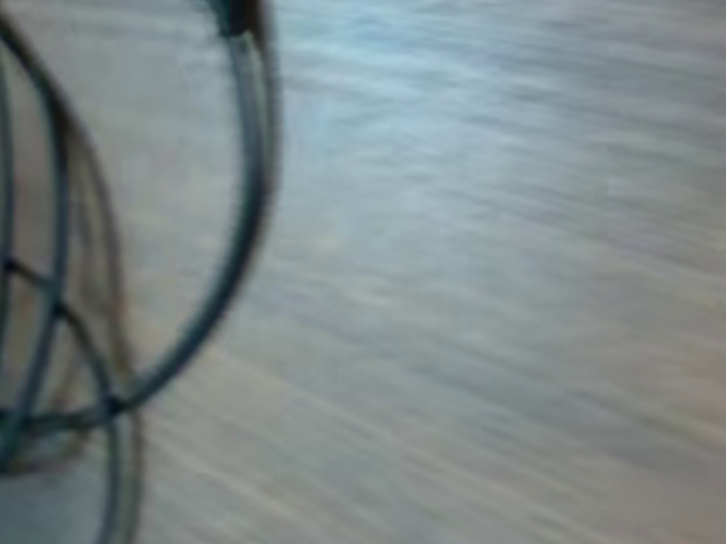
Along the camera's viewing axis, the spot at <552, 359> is 206 millimetres out.
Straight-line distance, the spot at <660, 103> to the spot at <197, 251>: 108 millimetres.
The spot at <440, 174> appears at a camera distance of 217 millimetres.
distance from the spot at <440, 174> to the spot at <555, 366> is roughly 42 millimetres
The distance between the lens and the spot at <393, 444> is 224 millimetres.
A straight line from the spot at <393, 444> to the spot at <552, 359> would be 38 millimetres long.
